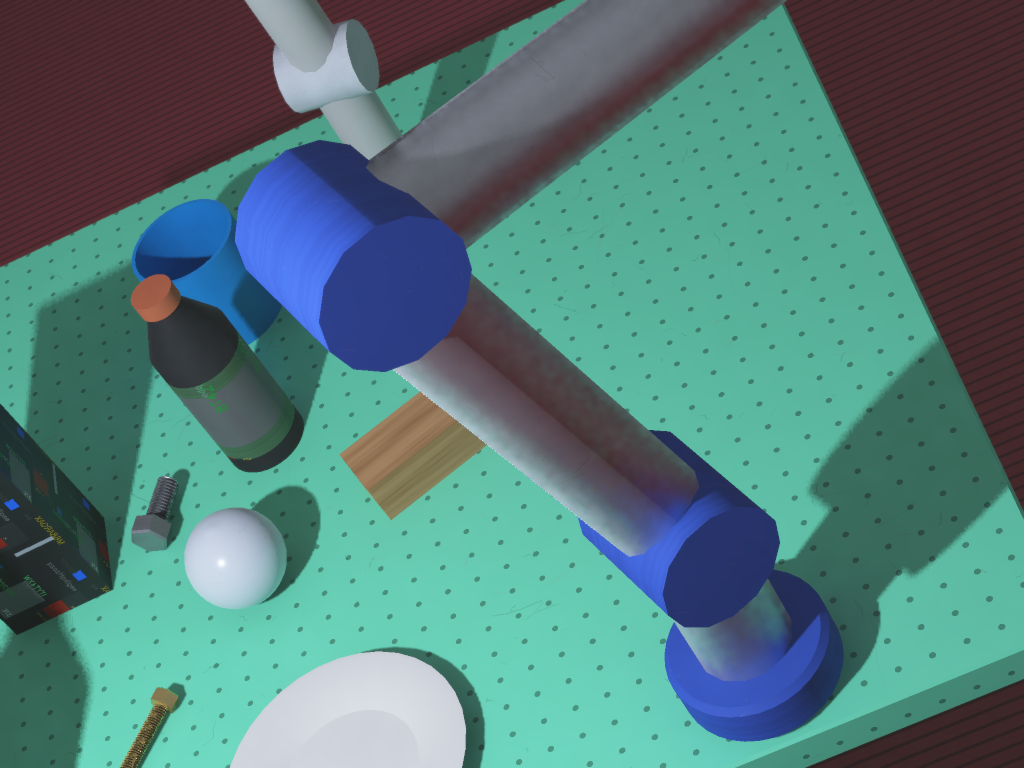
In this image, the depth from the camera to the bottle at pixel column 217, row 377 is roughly 1.5m.
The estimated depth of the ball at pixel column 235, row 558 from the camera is 1.4m.
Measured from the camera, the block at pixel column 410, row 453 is 1.5m away.
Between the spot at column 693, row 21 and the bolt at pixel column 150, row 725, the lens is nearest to the spot at column 693, row 21.
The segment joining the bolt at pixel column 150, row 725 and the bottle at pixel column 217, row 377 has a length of 0.2m.
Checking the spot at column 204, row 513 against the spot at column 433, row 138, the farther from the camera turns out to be the spot at column 204, row 513.
